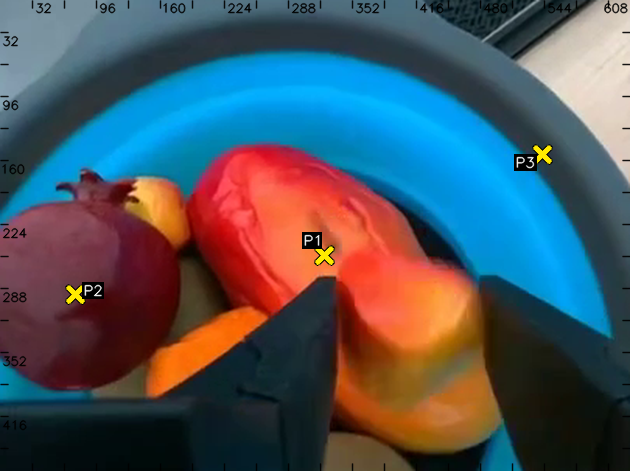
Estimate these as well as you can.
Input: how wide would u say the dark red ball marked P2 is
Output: 4.6 centimeters
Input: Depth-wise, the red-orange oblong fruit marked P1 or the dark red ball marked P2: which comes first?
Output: the dark red ball
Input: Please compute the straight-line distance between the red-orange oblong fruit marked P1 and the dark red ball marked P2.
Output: 6.0 centimeters
